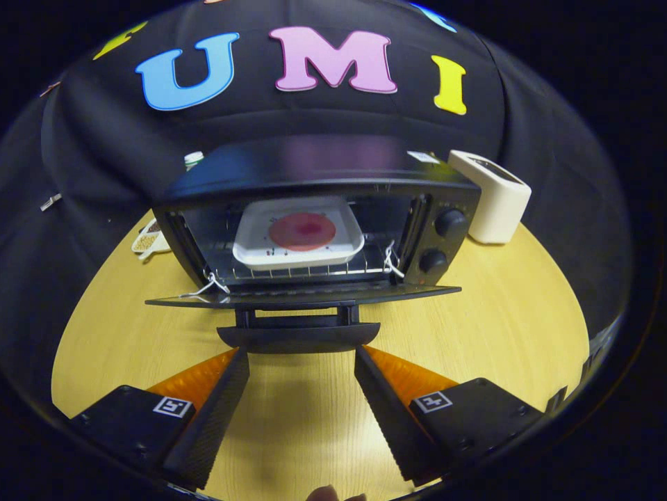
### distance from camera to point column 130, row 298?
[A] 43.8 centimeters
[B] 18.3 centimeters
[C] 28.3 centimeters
C

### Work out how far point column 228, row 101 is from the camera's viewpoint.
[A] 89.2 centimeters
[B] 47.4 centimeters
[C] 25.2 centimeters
B

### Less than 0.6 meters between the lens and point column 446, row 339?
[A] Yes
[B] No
A

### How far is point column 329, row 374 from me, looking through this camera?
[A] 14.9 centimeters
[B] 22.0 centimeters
B

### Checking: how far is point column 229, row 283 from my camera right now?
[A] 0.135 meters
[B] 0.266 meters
B

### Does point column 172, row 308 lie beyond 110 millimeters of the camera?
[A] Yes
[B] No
A

